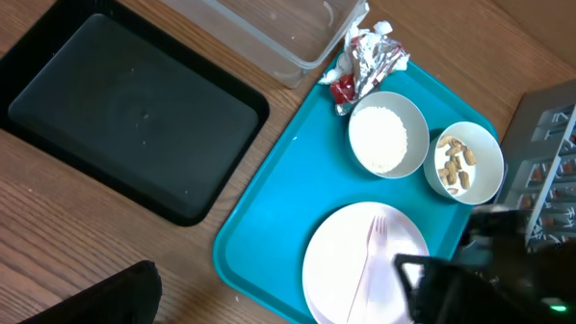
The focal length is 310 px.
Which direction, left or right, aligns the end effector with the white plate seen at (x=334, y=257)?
Right

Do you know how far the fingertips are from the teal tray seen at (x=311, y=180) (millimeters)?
339 millimeters

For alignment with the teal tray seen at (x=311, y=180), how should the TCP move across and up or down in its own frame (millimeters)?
3 millimeters to the right, then 135 millimeters down

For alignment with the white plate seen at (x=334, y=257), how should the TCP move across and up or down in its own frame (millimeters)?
34 millimeters to the right, then 222 millimeters down

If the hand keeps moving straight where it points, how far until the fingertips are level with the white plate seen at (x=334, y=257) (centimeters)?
25.4 centimeters

